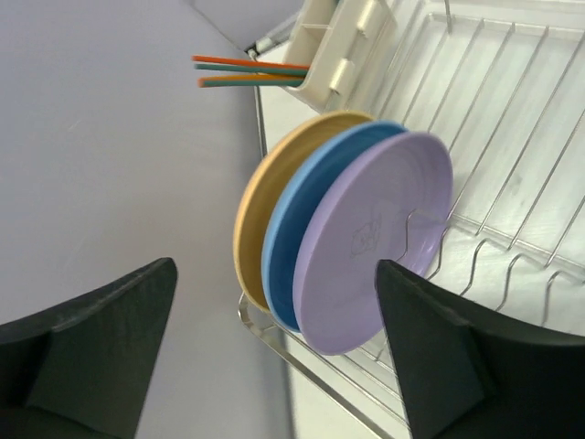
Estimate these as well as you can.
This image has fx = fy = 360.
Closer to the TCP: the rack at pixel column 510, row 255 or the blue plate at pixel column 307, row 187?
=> The blue plate
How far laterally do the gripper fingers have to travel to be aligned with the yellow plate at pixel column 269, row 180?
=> 0.009m to the left
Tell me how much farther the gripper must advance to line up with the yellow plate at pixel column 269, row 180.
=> 0.108m
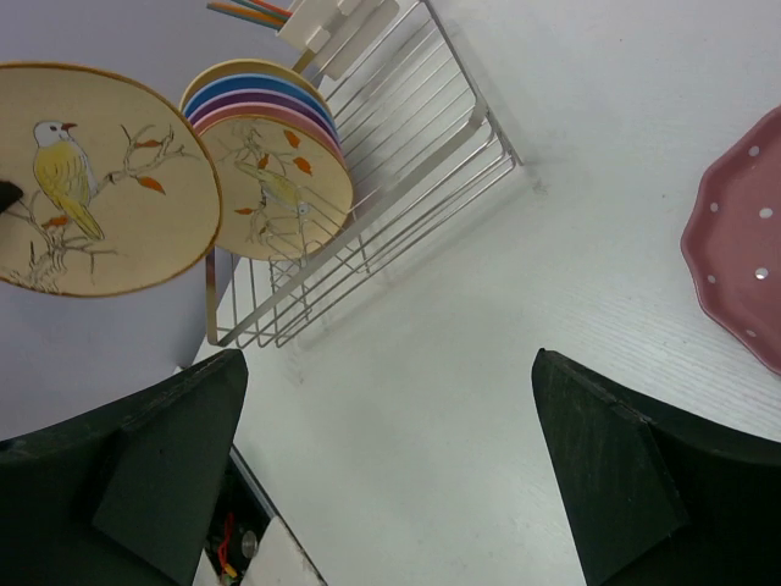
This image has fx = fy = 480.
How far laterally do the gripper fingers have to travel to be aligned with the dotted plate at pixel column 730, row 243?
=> 0.227m to the right
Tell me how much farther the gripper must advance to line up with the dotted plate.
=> 0.150m
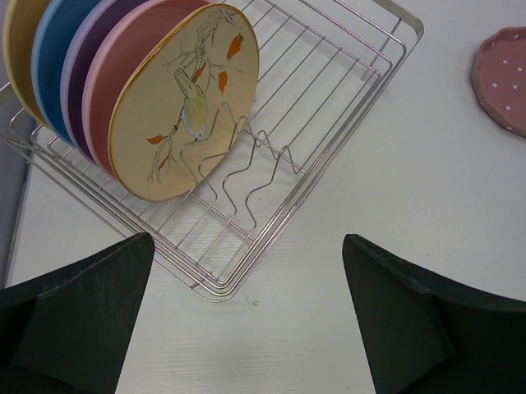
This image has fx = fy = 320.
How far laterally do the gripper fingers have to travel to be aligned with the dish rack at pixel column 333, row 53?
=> 0.114m to the right
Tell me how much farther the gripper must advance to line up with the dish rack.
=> 0.397m
